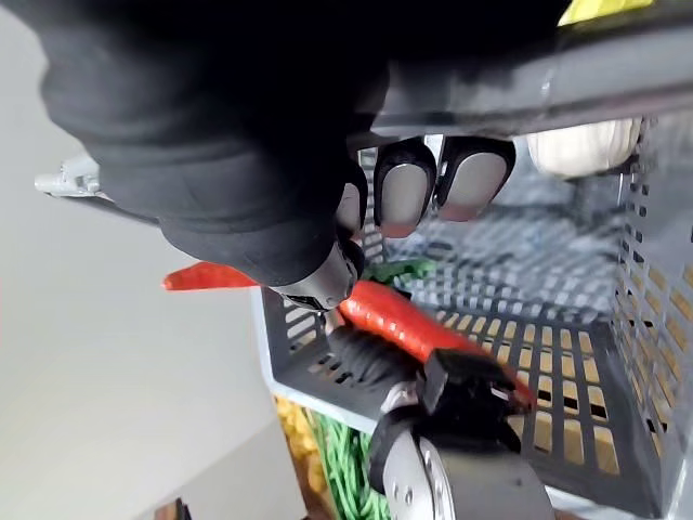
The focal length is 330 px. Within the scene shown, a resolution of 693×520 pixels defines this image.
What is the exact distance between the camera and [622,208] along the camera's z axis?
31.2cm

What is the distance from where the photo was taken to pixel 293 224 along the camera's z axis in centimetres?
7.0

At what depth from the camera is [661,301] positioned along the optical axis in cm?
23.4

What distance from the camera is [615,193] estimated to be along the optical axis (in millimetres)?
312

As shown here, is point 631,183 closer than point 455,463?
No

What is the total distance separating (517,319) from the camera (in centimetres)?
39.4

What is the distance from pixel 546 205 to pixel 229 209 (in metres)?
0.39

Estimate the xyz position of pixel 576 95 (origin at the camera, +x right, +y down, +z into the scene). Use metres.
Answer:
(0.045, -0.033, 0.061)

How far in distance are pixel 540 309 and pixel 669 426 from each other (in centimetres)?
21.3

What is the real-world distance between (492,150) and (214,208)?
0.07 metres

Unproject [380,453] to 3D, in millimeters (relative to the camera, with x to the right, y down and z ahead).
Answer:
(27, 116, 207)

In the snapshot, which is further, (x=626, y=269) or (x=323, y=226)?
(x=626, y=269)

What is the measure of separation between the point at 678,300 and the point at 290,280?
0.24m

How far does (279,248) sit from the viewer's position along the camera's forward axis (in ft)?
0.25

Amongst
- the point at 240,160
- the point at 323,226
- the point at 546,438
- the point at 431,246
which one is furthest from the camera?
the point at 431,246

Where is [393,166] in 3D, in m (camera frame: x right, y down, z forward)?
(0.016, -0.030, 0.094)

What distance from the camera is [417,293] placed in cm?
46.8

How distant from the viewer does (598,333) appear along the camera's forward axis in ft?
1.11

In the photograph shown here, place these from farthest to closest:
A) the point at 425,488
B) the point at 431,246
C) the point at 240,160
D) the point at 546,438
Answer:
the point at 431,246
the point at 546,438
the point at 425,488
the point at 240,160

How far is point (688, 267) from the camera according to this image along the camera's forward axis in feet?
0.60

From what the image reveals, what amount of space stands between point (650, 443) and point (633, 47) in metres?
0.30

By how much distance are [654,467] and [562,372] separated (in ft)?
0.32

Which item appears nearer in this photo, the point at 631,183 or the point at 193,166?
the point at 193,166
